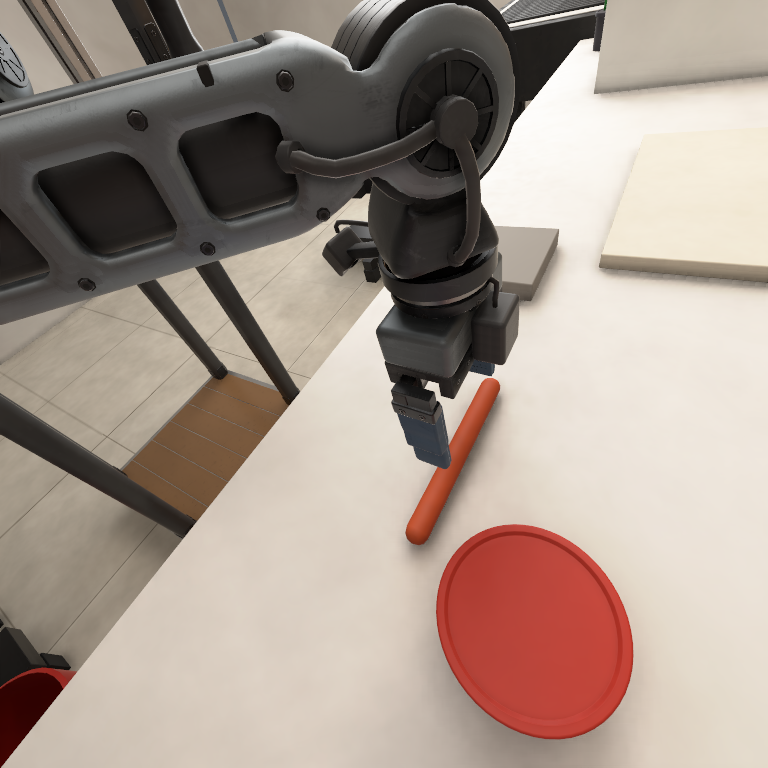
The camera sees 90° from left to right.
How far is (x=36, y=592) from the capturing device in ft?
4.153

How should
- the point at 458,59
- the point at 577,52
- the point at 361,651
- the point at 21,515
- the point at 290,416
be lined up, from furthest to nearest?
1. the point at 21,515
2. the point at 577,52
3. the point at 290,416
4. the point at 361,651
5. the point at 458,59

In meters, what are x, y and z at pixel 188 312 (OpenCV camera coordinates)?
(-1.147, -0.420, 2.239)

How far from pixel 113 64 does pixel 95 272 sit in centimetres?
346.5

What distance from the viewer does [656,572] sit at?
291 mm

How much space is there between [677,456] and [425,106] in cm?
36.2

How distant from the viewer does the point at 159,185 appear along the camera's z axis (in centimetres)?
13.8

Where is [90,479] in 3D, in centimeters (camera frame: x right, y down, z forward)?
(-63.3, 20.6, 82.3)

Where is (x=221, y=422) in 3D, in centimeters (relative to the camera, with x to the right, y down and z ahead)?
(-59.0, 14.0, 138.5)

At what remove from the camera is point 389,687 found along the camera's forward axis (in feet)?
0.927

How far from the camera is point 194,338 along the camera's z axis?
1394 mm

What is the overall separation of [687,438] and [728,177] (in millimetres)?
471

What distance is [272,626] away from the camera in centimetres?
32.8

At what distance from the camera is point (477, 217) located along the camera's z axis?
16.5 centimetres

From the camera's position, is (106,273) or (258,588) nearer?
(106,273)

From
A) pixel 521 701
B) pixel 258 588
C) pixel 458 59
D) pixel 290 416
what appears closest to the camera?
pixel 458 59

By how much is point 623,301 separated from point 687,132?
46.1 centimetres

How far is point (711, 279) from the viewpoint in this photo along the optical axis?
1.543 ft

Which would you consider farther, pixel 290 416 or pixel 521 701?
pixel 290 416

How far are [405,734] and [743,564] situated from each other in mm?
274

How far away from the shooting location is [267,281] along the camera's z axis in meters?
2.264

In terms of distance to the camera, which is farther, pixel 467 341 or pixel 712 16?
pixel 712 16

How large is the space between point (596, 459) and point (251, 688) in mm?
353
